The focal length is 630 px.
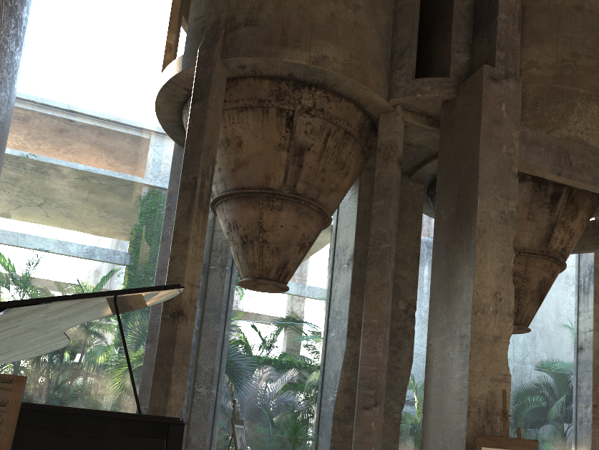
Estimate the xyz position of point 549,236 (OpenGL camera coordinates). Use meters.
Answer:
(4.38, -0.20, -10.96)

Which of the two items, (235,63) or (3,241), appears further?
(3,241)

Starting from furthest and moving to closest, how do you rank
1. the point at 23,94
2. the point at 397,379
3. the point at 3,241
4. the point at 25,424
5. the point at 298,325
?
the point at 298,325 > the point at 23,94 > the point at 3,241 > the point at 397,379 > the point at 25,424

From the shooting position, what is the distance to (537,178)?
10.8m

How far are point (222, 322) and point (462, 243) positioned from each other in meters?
5.67

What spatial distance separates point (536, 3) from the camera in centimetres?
1126

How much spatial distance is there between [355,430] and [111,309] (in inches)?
290

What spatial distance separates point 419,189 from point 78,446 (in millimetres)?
11361

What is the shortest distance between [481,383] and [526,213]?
434 centimetres

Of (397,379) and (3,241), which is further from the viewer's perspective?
(3,241)

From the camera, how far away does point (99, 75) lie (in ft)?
89.3

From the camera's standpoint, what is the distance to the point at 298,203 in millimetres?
9768

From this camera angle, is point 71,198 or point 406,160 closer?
point 406,160

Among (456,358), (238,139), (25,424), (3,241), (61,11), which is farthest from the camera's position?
(3,241)

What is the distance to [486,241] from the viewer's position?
26.5ft

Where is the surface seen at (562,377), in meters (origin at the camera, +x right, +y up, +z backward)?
(22.40, -12.87, -51.61)

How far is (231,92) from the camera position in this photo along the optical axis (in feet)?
31.7

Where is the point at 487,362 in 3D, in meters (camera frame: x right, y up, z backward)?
(2.33, -1.69, -7.59)

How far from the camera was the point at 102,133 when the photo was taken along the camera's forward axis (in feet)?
159

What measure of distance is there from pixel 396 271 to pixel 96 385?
34588mm

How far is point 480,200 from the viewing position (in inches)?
324

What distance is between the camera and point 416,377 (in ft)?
157

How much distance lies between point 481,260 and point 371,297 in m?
1.78
